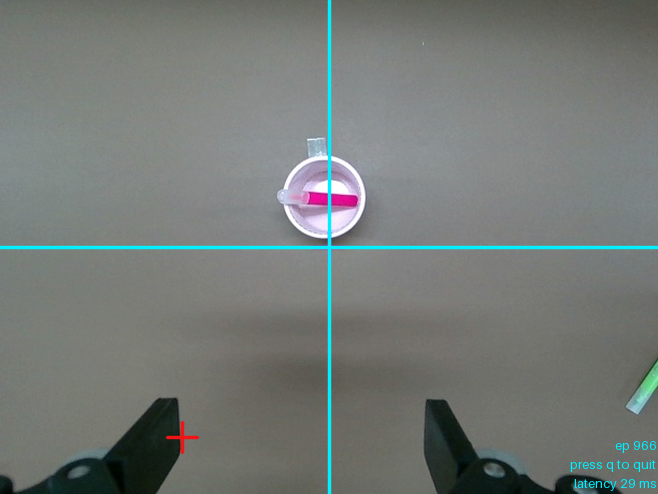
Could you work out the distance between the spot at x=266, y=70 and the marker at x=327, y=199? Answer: Looks like 19.6 cm.
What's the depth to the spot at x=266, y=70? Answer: Approximately 53.8 cm.
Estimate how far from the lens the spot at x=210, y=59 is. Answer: About 53.9 cm from the camera.
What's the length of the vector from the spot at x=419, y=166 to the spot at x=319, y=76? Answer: Best guess: 17.2 cm.
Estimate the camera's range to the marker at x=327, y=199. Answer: The depth is 48.9 cm.
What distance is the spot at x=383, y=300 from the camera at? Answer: Roughly 55.5 cm from the viewpoint.
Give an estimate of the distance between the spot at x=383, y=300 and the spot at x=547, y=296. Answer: Around 21.7 cm, point to point.
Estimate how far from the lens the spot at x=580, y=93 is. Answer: Somewhere near 52.5 cm.
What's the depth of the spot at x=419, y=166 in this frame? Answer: Its depth is about 54.0 cm.
